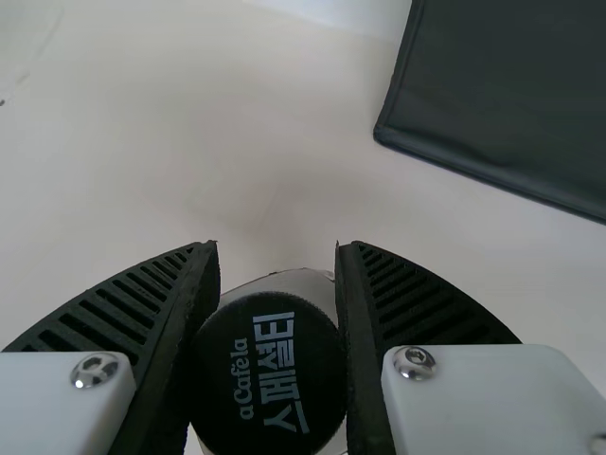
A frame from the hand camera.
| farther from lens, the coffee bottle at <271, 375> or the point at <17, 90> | the point at <17, 90> |
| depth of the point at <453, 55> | 9 inches |
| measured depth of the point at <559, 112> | 10 inches |
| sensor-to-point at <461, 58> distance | 9 inches |
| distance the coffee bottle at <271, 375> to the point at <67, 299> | 11 inches |
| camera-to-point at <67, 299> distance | 11 inches |
